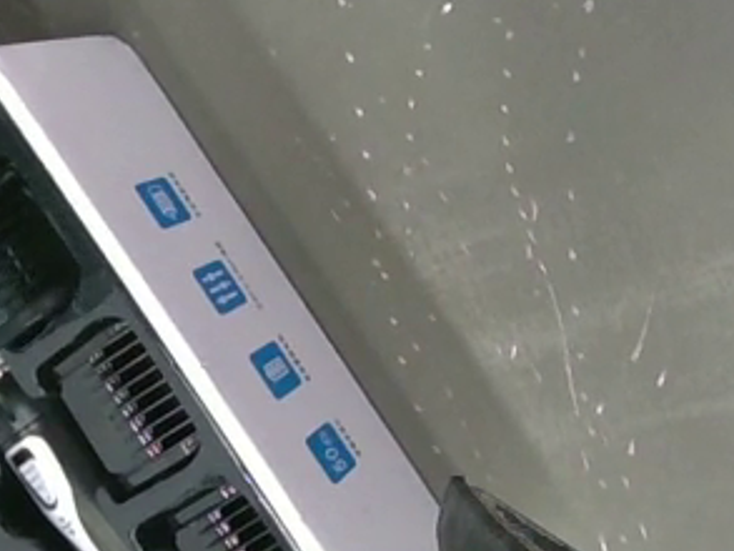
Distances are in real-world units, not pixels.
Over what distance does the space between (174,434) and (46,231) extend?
0.239ft

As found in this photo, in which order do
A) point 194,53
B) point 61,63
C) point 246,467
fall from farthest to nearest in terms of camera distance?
point 194,53
point 61,63
point 246,467

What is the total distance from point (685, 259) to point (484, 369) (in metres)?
0.064

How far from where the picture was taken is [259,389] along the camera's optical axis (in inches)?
10.77

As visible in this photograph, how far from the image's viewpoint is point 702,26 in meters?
0.243

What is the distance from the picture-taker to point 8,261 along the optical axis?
0.989 ft

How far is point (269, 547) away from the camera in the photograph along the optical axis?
11.27 inches

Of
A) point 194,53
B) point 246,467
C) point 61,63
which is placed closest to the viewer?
point 246,467

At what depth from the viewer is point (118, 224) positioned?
267mm

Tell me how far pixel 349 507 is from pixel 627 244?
4.03 inches

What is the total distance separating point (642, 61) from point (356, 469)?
0.132 m

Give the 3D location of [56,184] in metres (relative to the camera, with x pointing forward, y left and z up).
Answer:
(0.275, 0.089, 0.026)

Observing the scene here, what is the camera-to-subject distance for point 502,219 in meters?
0.278

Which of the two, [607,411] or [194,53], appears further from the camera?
[194,53]

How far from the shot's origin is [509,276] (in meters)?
0.281

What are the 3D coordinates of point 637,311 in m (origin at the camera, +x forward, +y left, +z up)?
(0.268, -0.070, -0.010)

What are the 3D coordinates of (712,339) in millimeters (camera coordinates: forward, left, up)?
(261, -86, -17)

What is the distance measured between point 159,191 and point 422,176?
0.076m

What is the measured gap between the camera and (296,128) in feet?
0.980

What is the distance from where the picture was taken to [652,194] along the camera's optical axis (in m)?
0.258

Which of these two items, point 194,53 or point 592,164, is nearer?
point 592,164

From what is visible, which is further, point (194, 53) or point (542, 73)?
point (194, 53)
